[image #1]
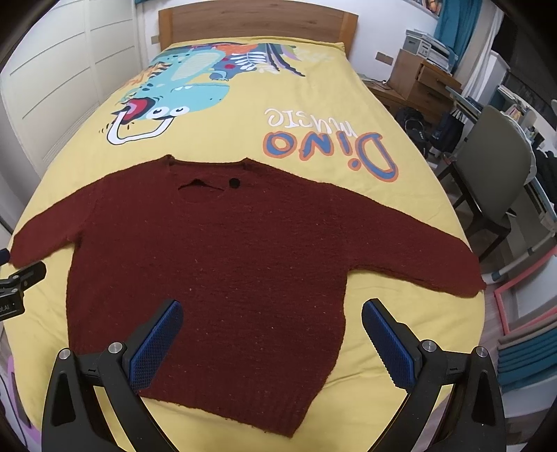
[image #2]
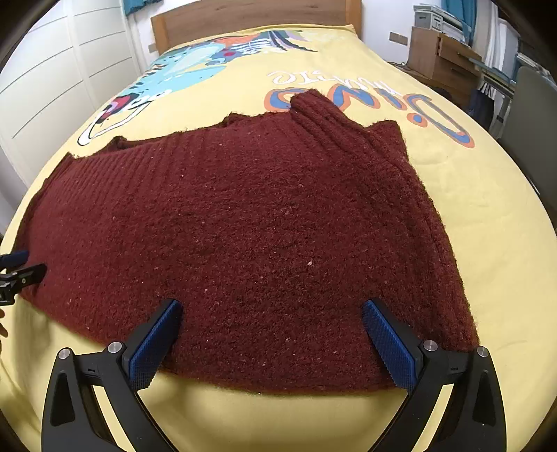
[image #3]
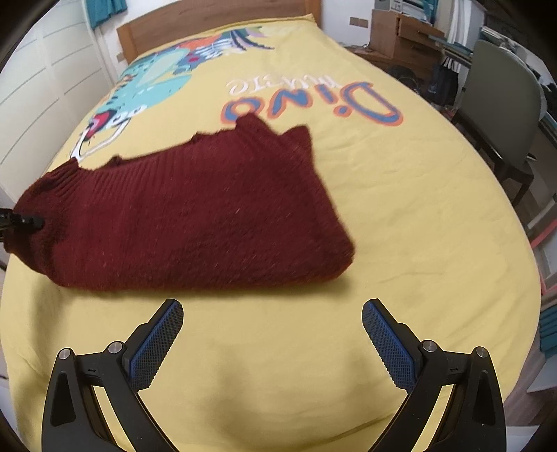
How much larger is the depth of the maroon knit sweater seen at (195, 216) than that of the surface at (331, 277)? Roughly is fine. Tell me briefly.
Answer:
By about 3cm.
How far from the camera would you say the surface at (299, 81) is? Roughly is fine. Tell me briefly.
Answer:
About 42cm.
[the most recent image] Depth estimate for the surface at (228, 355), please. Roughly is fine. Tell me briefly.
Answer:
Around 17cm.
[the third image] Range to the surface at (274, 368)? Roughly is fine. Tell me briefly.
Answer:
It's roughly 16cm from the lens.
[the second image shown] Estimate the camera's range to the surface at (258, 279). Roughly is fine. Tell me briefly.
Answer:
Estimated at 10cm.
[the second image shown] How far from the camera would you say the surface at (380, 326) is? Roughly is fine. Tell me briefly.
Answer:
8cm or so.
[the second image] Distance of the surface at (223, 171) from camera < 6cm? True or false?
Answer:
False.
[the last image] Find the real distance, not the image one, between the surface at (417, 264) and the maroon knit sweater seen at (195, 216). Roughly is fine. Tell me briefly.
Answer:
approx 23cm
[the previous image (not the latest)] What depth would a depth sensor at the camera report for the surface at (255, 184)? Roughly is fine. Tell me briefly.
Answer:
I'd say 13cm.
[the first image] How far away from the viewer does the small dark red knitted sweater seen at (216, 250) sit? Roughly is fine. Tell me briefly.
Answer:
Depth: 33cm.
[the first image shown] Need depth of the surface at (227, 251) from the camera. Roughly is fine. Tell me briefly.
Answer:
The depth is 33cm.
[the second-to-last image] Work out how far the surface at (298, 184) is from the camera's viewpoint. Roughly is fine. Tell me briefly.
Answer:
It's 12cm away.
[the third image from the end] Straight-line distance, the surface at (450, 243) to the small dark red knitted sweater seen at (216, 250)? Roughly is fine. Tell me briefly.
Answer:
50cm
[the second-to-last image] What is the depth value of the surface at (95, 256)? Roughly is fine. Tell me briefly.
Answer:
11cm or so.
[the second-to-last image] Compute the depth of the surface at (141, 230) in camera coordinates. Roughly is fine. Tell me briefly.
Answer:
I'd say 12cm.
